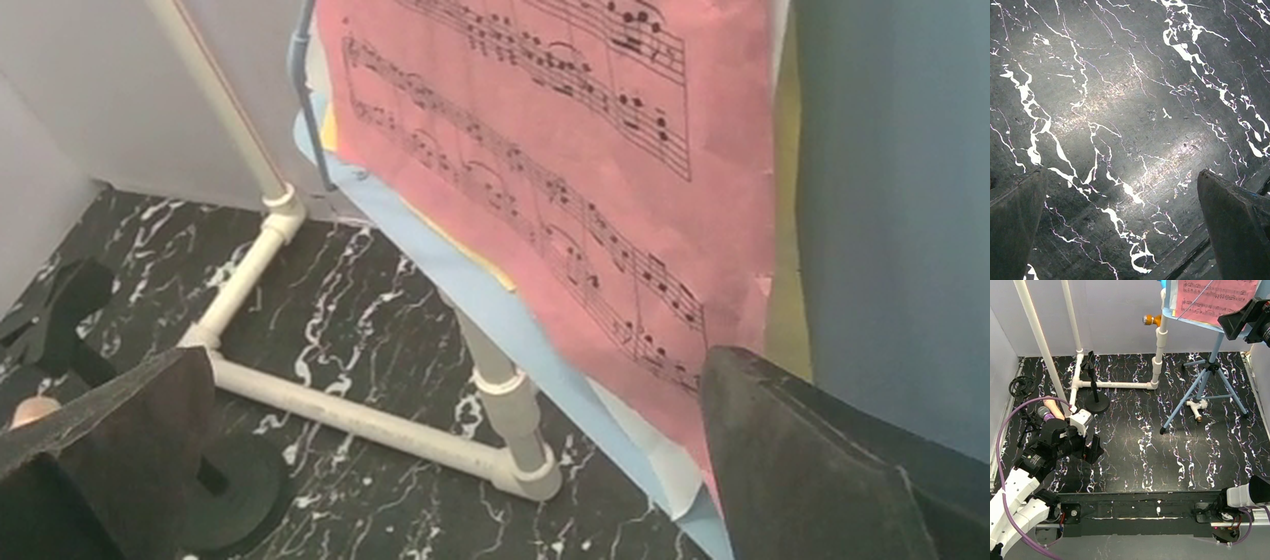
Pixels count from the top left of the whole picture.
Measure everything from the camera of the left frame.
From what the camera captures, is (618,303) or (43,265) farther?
(43,265)

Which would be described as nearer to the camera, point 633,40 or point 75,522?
point 75,522

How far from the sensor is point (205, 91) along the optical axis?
78.5 centimetres

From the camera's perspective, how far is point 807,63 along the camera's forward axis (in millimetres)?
132

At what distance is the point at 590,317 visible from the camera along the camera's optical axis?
0.203 metres

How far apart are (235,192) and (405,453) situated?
0.379 meters

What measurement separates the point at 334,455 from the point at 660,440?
592 millimetres

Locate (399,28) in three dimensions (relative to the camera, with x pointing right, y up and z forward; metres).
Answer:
(-0.025, 0.066, 0.229)

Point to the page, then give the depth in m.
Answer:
(541, 58), 0.172 m

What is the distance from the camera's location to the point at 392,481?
0.730 metres

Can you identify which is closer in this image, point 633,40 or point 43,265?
point 633,40

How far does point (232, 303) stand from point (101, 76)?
0.271m

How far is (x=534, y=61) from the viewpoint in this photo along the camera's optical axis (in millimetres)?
175

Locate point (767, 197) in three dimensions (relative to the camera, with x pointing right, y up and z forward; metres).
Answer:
(0.041, 0.013, 0.136)

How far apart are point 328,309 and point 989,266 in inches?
30.27

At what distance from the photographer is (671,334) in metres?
0.172

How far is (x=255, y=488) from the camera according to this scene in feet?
2.461

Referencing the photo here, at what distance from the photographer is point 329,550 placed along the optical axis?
704 millimetres
